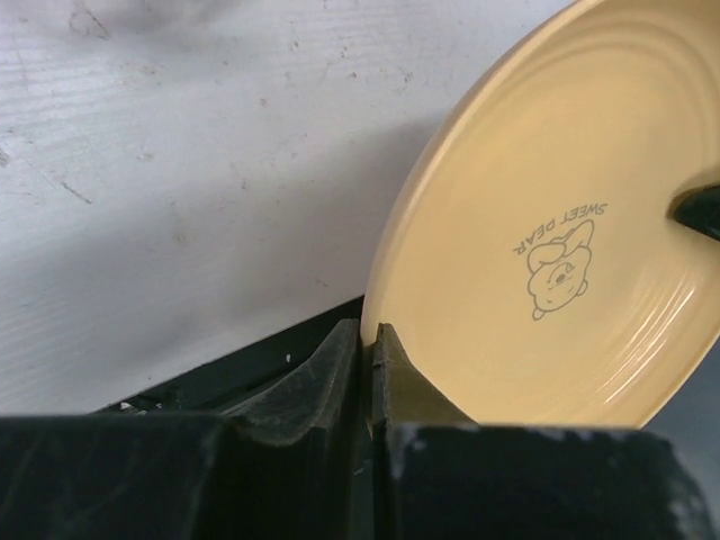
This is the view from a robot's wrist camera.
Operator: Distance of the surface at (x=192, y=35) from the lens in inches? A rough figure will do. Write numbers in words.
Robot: Eight inches.
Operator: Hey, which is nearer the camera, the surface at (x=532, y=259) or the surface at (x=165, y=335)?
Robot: The surface at (x=532, y=259).
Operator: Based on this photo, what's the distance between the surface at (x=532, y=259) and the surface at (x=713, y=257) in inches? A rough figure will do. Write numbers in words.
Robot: Four inches.
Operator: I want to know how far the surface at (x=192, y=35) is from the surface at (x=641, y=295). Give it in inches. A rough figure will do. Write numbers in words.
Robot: Nine inches.
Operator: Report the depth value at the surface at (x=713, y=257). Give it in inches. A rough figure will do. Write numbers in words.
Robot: Eight inches.
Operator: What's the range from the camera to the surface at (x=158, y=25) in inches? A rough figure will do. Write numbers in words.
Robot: Eight inches.
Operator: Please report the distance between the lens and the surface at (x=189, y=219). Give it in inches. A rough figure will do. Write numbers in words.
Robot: Nine inches.
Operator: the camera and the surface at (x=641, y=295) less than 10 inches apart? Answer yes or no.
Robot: Yes.
